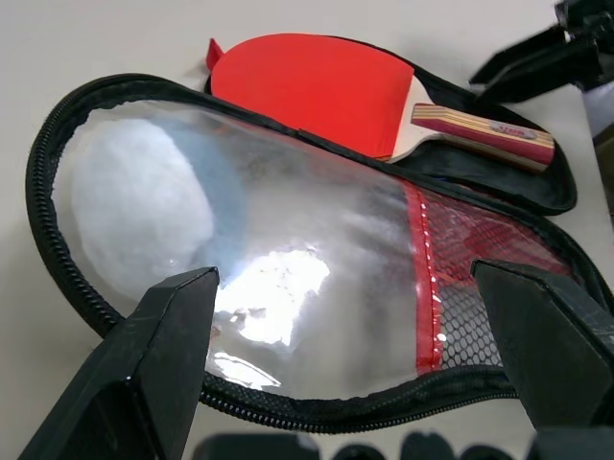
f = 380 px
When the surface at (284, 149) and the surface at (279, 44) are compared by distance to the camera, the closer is the surface at (284, 149).
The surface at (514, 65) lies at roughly 10.9 inches from the camera.
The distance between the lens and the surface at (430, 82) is 11.8 inches.
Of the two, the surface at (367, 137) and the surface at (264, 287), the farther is the surface at (367, 137).
